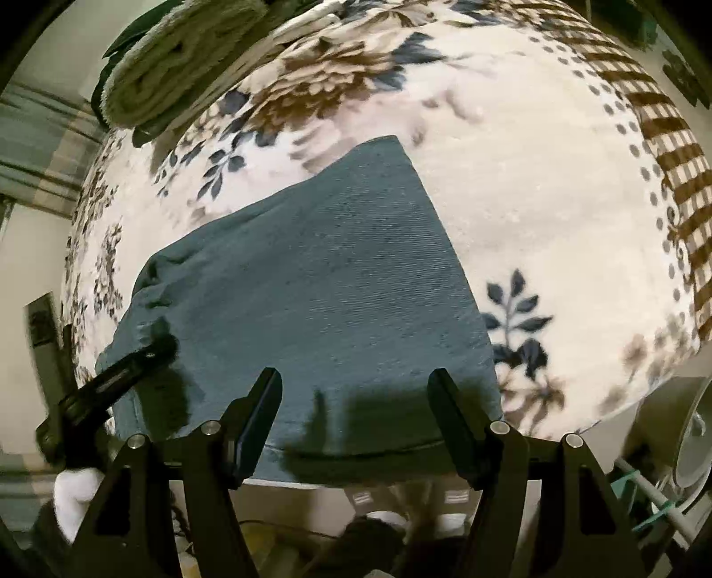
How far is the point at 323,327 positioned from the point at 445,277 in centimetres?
7.4

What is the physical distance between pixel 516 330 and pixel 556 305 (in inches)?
1.04

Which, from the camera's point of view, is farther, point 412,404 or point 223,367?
point 223,367

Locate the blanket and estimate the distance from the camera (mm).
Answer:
[534, 177], 117 mm

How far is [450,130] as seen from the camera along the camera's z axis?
137mm

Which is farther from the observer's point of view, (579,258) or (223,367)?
(223,367)

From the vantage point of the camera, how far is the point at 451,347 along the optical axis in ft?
0.43

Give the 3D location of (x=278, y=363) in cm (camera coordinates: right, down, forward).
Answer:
(-5.0, 3.4, 16.9)

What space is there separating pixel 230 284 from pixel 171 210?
0.17m

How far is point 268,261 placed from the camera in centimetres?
17.5

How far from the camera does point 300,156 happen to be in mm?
178

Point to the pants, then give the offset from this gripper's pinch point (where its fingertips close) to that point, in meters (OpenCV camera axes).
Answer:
[321, 284], offset (-0.022, -0.052, 0.032)

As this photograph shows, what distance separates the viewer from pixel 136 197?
0.32 meters

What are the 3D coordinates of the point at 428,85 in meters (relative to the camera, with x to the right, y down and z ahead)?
(0.052, -0.162, 0.142)

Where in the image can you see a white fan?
[694, 444]

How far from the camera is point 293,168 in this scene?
0.18 meters

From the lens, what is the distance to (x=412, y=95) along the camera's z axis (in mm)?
146

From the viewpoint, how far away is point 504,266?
0.411 ft

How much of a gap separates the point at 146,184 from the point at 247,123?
242 millimetres

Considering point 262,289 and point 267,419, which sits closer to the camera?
point 267,419

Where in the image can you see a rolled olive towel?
[177, 58]
